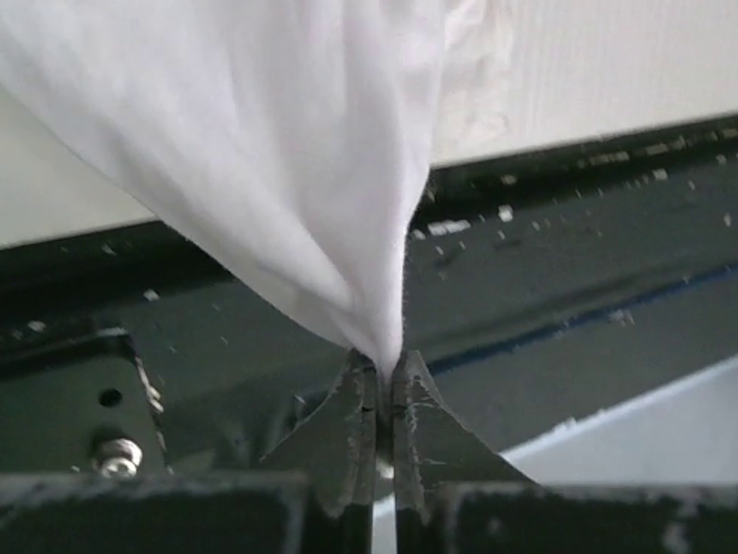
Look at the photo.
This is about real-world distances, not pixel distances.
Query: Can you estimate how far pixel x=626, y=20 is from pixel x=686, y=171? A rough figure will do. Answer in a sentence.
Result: In the real scene, pixel x=686, y=171 and pixel x=626, y=20 are separated by 8 centimeters, point to point.
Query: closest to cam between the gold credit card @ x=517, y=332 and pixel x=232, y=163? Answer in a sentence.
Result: This image doesn't seem to have a gold credit card in it.
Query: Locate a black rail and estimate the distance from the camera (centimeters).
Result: x=654, y=253, 28 centimeters
